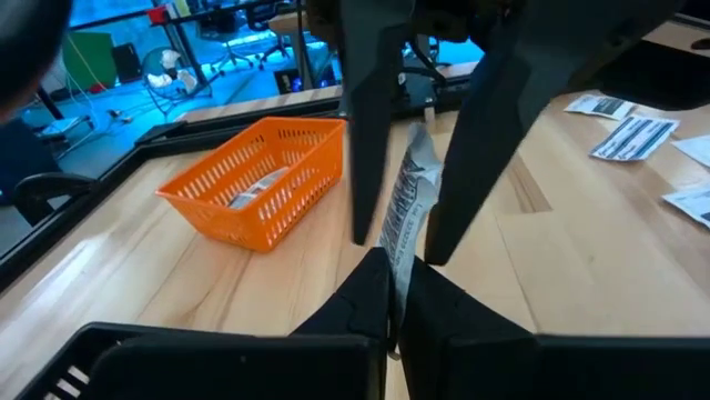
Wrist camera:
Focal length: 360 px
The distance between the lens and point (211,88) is 3702 millimetres.
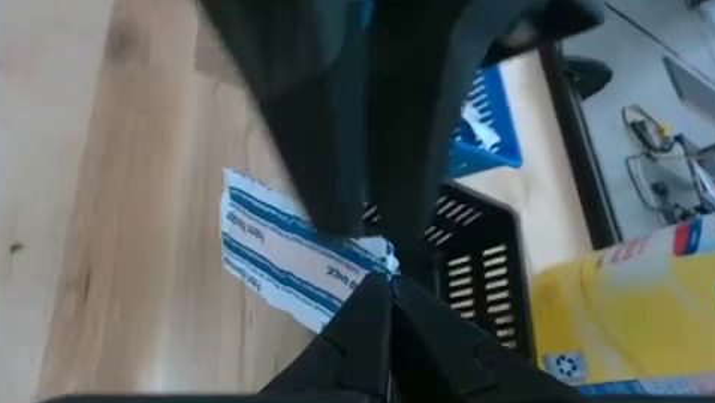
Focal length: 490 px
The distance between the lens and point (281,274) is 131 millimetres.
